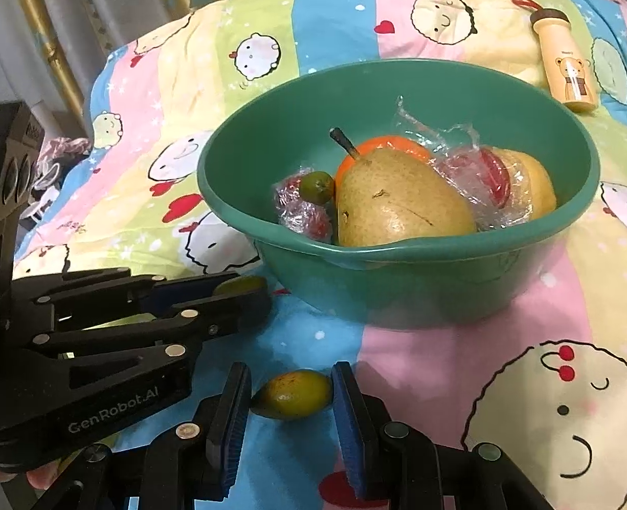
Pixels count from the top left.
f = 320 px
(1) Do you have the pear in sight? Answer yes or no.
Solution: Yes.
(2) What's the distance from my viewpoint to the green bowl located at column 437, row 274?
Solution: 9.0 centimeters.
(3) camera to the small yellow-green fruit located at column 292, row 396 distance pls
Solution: 10.4 centimeters.
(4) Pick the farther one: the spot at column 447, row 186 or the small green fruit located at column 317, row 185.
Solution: The small green fruit located at column 317, row 185.
